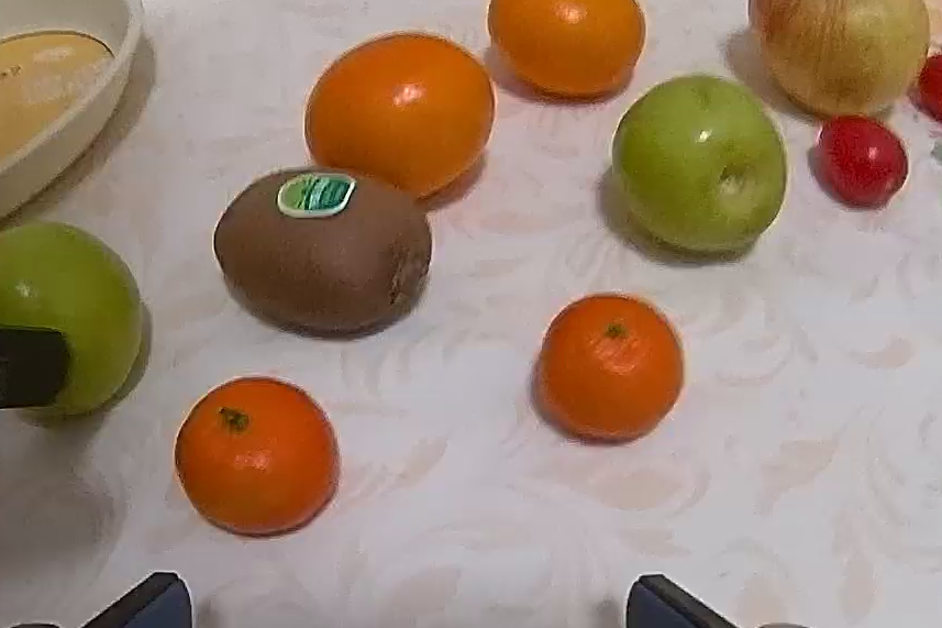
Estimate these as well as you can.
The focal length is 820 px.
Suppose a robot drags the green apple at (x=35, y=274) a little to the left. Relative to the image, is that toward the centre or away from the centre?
Away from the centre
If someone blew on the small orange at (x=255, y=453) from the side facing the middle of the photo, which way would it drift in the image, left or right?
Left
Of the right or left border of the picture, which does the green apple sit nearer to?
Left
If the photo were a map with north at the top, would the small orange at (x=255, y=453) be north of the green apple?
No
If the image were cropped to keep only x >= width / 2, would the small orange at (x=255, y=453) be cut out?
Yes
